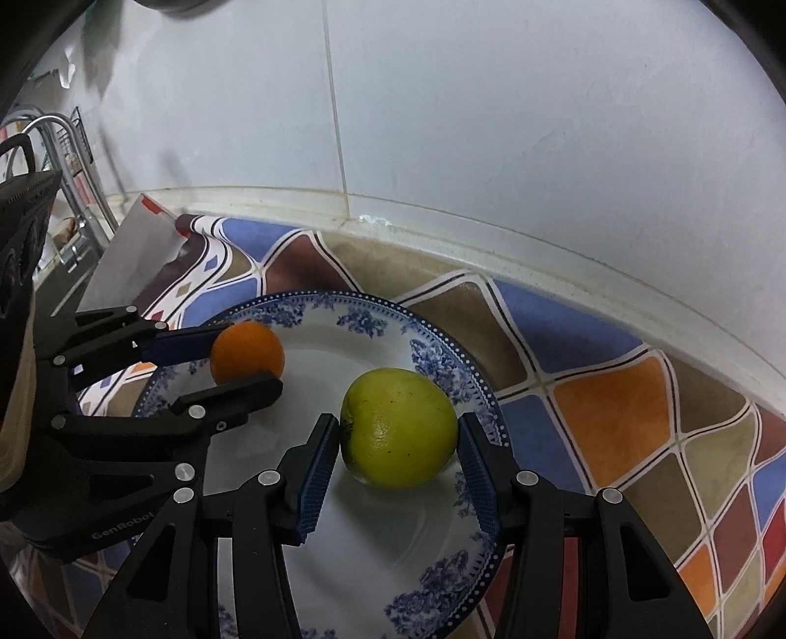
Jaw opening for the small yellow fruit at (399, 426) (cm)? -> 4.2
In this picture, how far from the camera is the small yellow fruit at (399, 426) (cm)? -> 9.7
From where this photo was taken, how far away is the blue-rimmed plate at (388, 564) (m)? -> 0.103
